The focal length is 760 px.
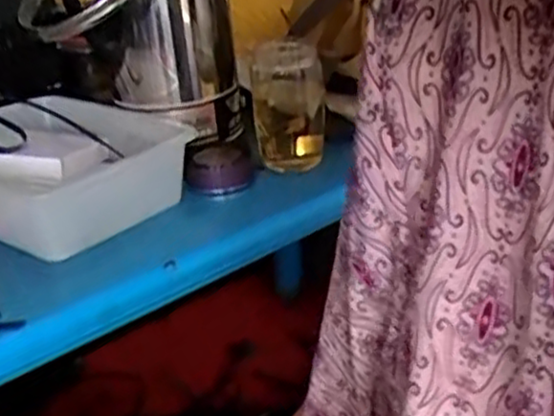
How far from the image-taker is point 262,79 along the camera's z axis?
83.6 cm

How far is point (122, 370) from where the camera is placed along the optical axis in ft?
4.134

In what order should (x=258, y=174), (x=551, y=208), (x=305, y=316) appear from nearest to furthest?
1. (x=551, y=208)
2. (x=258, y=174)
3. (x=305, y=316)

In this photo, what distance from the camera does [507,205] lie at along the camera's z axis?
0.687 ft

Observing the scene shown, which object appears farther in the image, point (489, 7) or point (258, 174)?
point (258, 174)

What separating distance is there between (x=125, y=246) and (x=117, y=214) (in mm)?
32

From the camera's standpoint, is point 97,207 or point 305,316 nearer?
point 97,207

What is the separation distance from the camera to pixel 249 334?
1442 millimetres

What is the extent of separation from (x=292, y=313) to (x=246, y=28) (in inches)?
24.82

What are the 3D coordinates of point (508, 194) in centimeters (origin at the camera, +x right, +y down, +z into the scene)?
(6.4, -0.4, 20.9)

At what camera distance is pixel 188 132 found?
79.2 centimetres

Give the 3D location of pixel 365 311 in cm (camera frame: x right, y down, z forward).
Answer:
(3.1, 3.6, 26.7)

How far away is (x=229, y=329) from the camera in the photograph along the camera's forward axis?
4.611 ft

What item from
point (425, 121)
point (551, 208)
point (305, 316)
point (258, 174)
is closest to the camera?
point (551, 208)

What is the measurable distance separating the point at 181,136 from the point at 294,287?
2.469 feet

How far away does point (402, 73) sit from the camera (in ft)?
0.743

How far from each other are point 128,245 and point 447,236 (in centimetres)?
54.5

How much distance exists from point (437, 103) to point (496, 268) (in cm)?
5.2

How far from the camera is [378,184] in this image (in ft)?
0.788

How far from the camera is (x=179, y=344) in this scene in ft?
4.362

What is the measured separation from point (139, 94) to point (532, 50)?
730 mm

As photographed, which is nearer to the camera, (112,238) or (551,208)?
(551,208)

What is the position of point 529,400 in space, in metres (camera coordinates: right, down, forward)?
(0.065, 0.050, 0.194)
